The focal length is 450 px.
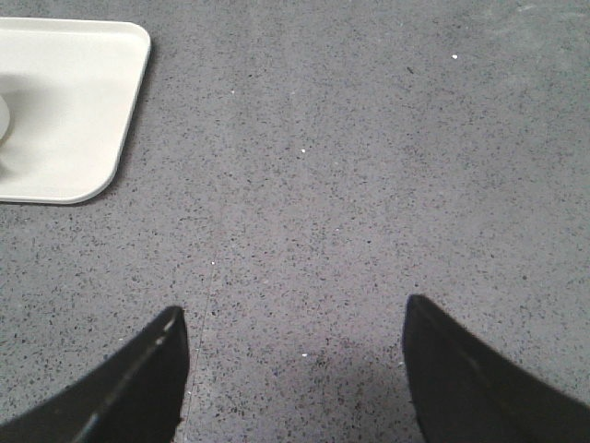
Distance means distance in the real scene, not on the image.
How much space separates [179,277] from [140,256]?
0.036 meters

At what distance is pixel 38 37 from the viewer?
472mm

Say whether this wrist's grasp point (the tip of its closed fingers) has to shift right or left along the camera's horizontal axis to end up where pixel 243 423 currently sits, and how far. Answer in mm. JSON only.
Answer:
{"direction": "left", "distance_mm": 34}

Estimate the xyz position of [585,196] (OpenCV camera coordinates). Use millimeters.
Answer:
(247, -12, 386)

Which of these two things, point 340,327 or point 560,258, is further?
point 560,258

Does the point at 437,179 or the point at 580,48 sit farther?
the point at 580,48

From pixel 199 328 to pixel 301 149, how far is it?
0.178 m

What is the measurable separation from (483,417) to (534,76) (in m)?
0.476

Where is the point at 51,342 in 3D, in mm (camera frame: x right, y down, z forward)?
(-164, 90, 311)

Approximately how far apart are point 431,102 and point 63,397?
42.5 cm

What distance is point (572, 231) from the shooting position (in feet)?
1.205

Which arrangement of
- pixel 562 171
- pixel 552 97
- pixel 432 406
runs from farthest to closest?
pixel 552 97 → pixel 562 171 → pixel 432 406

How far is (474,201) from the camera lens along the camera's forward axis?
38.0cm

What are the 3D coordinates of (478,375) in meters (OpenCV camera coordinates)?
(0.031, 0.028, 0.077)

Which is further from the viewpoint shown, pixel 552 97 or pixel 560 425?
pixel 552 97

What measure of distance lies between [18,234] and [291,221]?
0.211 m

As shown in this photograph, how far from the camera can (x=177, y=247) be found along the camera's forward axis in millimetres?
351

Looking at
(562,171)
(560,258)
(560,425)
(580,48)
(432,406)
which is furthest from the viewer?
(580,48)

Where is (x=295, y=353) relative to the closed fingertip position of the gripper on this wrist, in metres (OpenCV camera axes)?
(-0.001, 0.066, 0.195)

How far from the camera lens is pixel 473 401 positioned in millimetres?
76

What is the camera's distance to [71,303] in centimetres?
32.6

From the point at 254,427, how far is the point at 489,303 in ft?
0.613

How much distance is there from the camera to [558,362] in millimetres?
313

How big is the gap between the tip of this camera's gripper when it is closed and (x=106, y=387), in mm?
52

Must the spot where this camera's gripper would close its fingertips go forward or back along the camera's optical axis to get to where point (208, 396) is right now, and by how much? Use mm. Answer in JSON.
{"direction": "forward", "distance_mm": 180}

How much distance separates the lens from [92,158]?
392mm

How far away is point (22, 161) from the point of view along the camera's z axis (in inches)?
15.30
